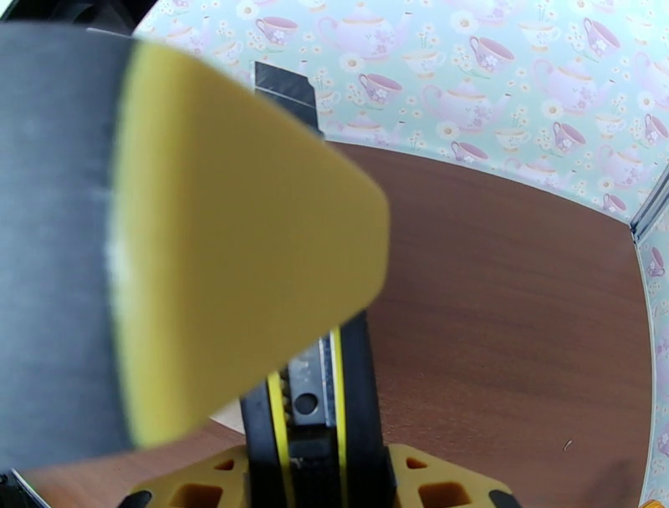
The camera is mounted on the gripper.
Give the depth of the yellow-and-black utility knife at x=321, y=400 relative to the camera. ~7.6 cm
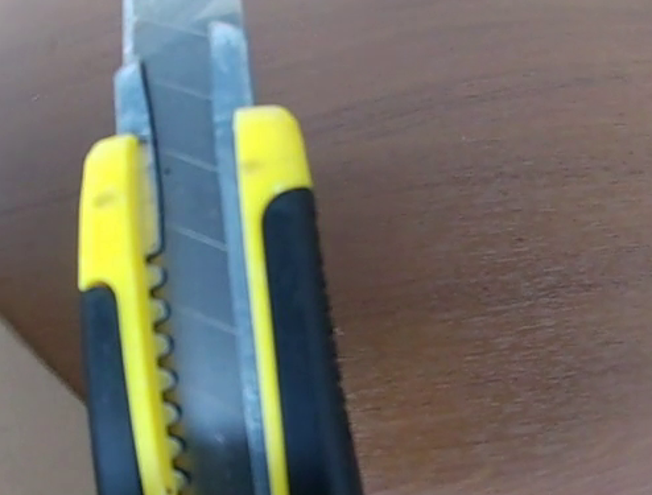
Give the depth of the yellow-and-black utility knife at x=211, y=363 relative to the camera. ~6.2 cm
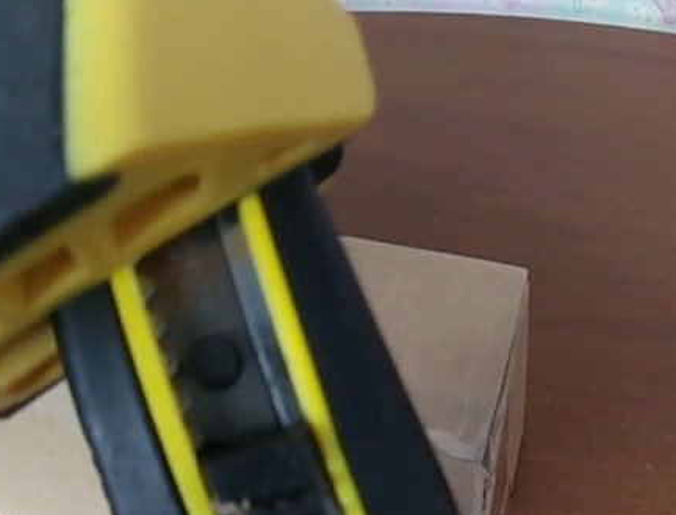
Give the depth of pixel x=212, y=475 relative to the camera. ~6.0 cm
